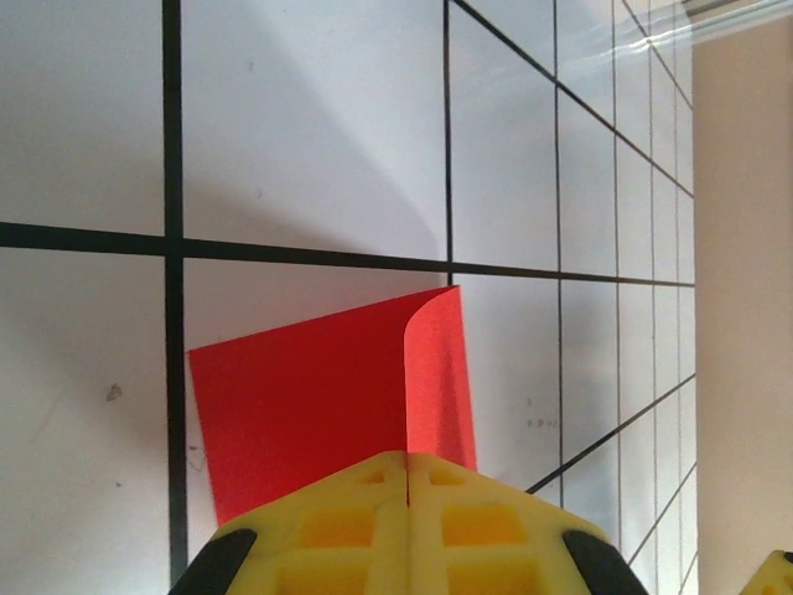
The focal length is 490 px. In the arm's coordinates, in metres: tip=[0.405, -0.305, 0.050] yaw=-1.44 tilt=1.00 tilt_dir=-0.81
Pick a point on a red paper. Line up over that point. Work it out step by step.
Red paper: at (297, 409)
Spot straight below the gripper: (326, 460)
Gap right in the picture: about -0.006 m
Gap up in the picture: about 0.012 m
Picture right, in the arm's axes = (cos(yaw), sin(yaw)) = (cos(-1.44), sin(-1.44)) = (0.130, -0.991)
Picture up, in the arm's axes = (-sin(yaw), cos(yaw)) = (0.991, 0.130)
Move = gap right * picture right + gap up * picture up = -0.006 * (0.130, -0.991) + 0.012 * (0.991, 0.130) = (0.011, 0.008) m
New position = tip + move = (0.405, -0.305) + (0.011, 0.008) = (0.416, -0.297) m
Distance to move = sqrt(0.011^2 + 0.008^2) = 0.014 m
Lined up before moving (within 0.02 m)? 0.014 < 0.02, so yes
